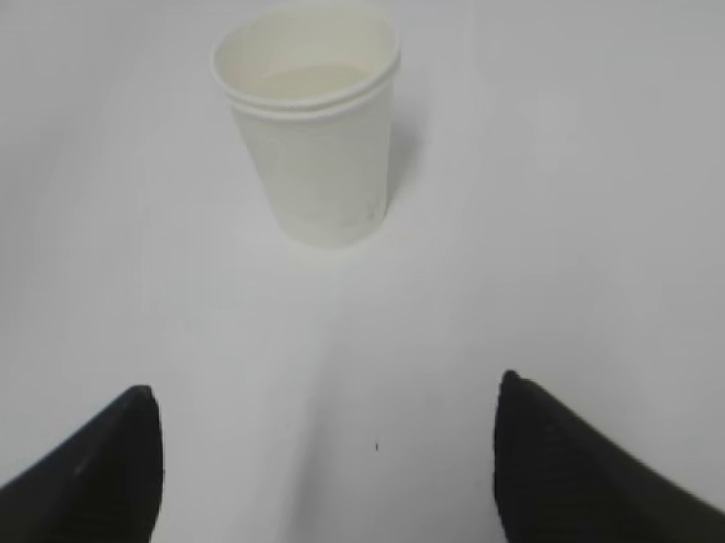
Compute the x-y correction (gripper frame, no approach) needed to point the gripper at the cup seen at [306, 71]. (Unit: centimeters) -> left by 0.5; up by 4.4
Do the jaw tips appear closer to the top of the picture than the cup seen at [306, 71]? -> no
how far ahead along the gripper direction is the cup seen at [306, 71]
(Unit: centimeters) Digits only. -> 19.0
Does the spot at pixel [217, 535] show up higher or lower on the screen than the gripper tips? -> lower
